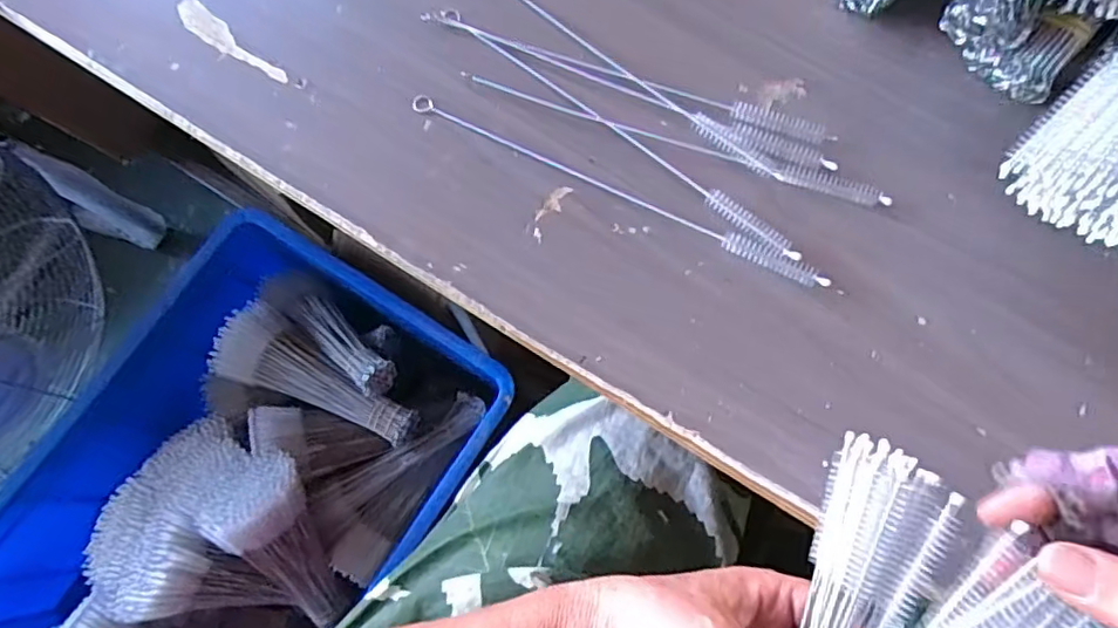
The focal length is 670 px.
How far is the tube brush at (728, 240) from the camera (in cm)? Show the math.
Edges: (412, 99), (830, 286)
Actual size across the view: about 23.9 cm
Size in pixels = sqrt((830 - 412)^2 + (286 - 99)^2) = 458 px
Depth = focal length * actual size / size in pixels = 670 * 23.9 / 458 = 35.0 cm
